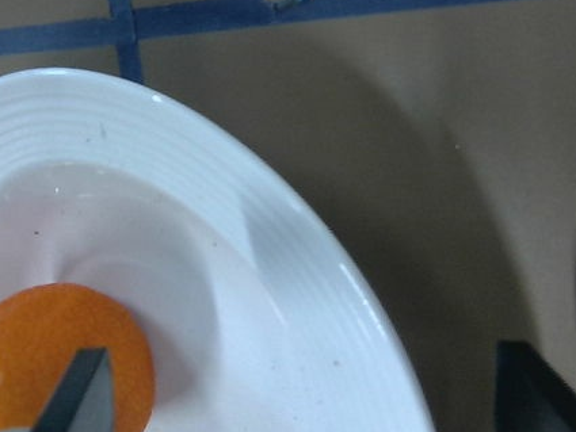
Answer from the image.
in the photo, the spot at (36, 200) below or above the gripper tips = above
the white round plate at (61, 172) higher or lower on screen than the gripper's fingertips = higher
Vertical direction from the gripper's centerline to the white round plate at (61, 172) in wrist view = up
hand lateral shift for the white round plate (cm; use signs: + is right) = -7.4
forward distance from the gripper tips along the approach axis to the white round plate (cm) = 4.8
